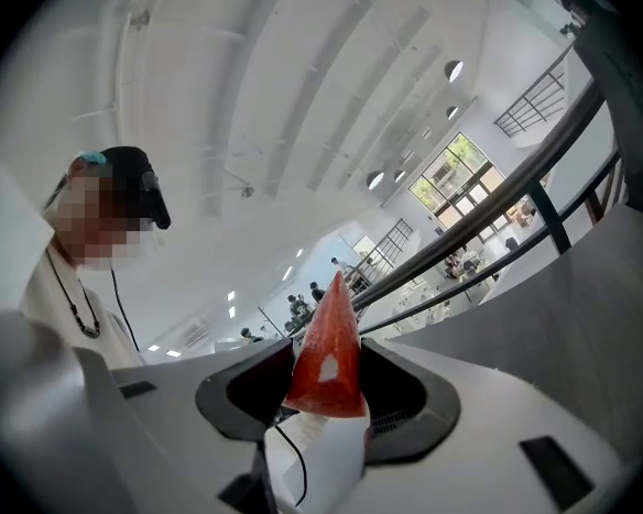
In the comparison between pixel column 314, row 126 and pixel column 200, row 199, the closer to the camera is pixel column 200, row 199.
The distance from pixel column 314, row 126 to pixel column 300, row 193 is 5.4 ft.
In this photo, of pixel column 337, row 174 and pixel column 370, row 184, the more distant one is pixel column 337, row 174.
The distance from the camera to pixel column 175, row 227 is 6.8 ft.
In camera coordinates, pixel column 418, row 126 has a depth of 14.2 ft.
